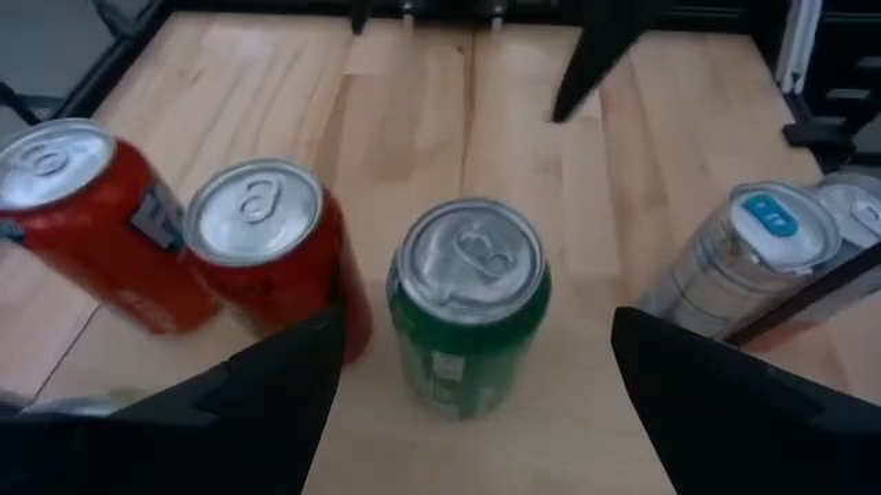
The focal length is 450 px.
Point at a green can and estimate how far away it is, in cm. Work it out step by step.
Position in the image: (470, 274)
Edges: (390, 271), (533, 336)
Size in pixels = sqrt((533 - 390)^2 + (336 - 271)^2) = 157 px
Physical size: about 5.9 cm
Distance from the camera = focal length * physical size / size in pixels = 450 * 5.9 / 157 = 16.9 cm
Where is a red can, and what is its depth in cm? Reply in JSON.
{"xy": [90, 206], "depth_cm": 18.9}
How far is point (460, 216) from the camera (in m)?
0.17
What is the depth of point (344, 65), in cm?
50.4
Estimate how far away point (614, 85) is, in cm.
48.1
